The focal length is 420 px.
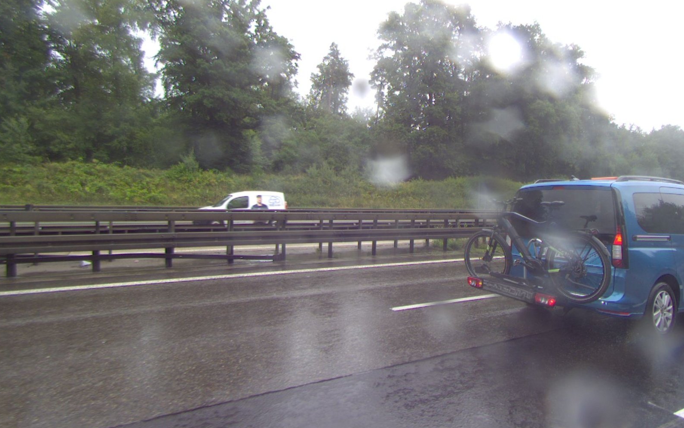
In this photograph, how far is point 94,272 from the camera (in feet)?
28.0

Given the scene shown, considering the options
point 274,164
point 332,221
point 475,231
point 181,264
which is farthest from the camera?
point 274,164

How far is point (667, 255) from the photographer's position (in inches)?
184

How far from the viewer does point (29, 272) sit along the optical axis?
836 centimetres

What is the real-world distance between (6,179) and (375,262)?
1217 inches

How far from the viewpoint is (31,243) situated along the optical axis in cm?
817

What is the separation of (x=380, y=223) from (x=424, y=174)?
45.5 metres

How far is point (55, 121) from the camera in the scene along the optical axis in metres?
38.9

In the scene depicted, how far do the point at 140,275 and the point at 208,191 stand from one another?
27.1m

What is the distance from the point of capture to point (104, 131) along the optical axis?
41.3 metres

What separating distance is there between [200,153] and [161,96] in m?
9.27

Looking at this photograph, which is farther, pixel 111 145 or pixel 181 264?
pixel 111 145

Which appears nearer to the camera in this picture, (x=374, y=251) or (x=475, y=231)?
(x=475, y=231)

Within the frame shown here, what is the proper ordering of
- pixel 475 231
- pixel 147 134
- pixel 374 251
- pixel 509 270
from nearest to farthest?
pixel 509 270 → pixel 475 231 → pixel 374 251 → pixel 147 134

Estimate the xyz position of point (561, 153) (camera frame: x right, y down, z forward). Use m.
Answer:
(33.71, -8.91, 62.77)

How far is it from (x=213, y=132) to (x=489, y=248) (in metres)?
41.0

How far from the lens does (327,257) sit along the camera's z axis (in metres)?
10.7

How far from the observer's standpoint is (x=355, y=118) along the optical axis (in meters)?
55.1

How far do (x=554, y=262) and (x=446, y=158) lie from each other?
51756mm

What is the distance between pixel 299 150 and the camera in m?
51.3

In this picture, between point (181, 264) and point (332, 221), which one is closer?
point (181, 264)

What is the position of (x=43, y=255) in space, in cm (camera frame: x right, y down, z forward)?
(-568, 75, 848)

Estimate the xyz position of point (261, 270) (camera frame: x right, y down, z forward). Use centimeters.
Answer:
(-164, 111, 881)
